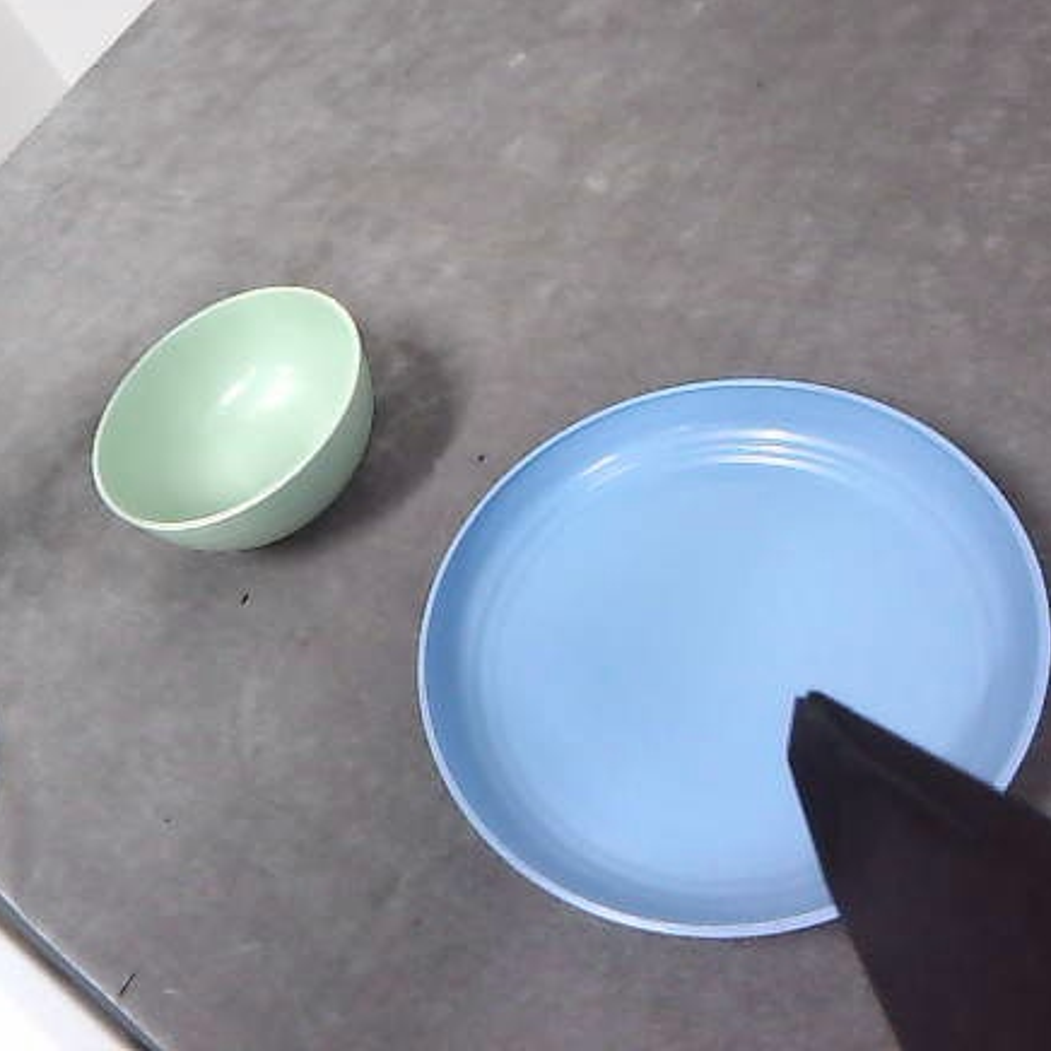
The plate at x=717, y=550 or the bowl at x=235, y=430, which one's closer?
The plate

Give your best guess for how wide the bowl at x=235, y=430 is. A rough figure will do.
Approximately 13 centimeters

